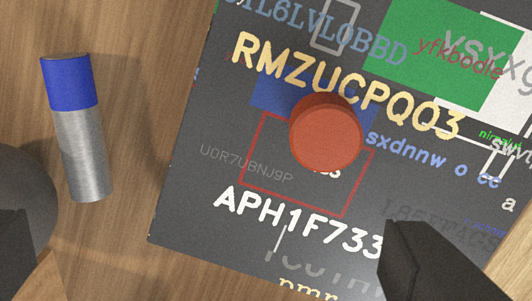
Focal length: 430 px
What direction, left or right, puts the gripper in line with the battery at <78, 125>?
To center on the battery at <78, 125>, the arm must translate left.

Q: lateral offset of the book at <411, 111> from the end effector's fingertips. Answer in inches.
For the fingers to line up with the book at <411, 111>, the hand should shift 2.8 in to the right.

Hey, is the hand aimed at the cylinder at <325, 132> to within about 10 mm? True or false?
False

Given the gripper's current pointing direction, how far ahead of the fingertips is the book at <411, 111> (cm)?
To be level with the book at <411, 111>, the gripper must still advance 8.4 cm.

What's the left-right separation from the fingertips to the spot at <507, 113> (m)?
The left-right offset of the spot at <507, 113> with respect to the end effector is 0.108 m to the right.

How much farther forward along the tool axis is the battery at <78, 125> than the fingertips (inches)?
The axial distance from the jaws to the battery at <78, 125> is 4.2 in.

